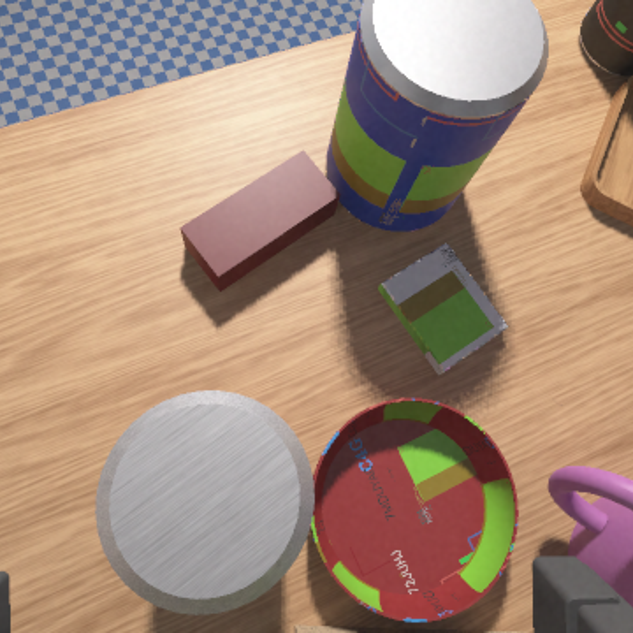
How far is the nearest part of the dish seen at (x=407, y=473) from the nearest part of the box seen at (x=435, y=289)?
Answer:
Approximately 20 mm.
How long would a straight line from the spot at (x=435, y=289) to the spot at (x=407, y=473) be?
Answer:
Approximately 91 mm.
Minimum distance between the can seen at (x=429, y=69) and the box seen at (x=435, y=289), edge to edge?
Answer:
Approximately 13 mm.
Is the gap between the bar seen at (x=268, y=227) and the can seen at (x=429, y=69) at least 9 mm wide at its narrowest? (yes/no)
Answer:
No.
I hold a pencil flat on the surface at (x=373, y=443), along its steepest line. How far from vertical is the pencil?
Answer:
Approximately 90 degrees.
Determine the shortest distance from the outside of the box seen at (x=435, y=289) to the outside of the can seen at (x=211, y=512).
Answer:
Approximately 90 mm.
